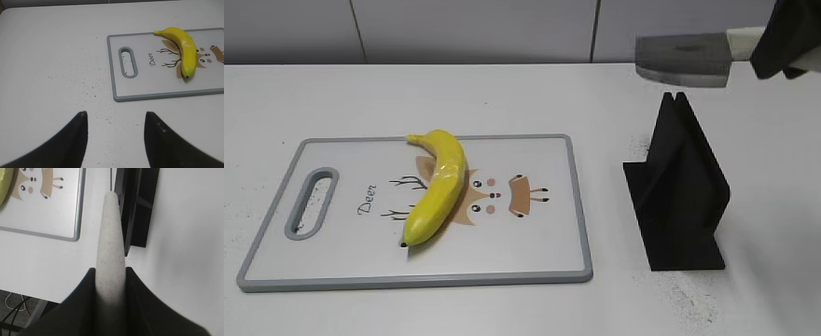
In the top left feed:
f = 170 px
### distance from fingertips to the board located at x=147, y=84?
About 29.3 centimeters.

